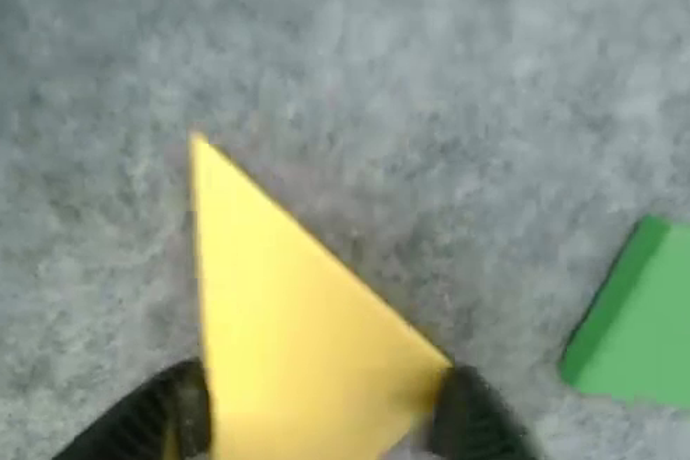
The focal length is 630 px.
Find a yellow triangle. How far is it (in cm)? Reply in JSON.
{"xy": [321, 376], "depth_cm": 11.6}
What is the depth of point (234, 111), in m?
0.100
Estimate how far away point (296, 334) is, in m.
0.112
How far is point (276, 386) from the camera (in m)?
0.116
